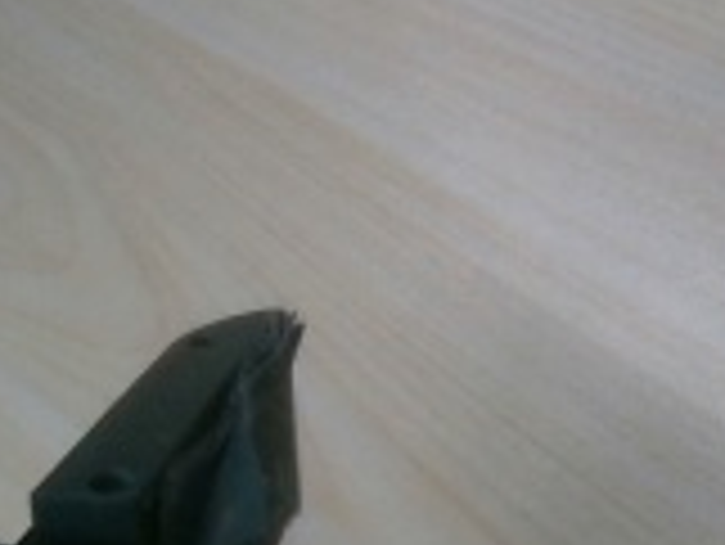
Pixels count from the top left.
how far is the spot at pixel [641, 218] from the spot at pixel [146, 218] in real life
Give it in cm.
9.2 centimeters.
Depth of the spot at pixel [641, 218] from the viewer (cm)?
13.9 centimeters.
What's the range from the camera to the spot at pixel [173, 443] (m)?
0.074 meters.
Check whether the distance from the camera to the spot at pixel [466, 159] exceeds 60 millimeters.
Yes.
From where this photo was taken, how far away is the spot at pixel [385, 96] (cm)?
17.3 centimeters.
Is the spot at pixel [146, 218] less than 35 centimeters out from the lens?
Yes.
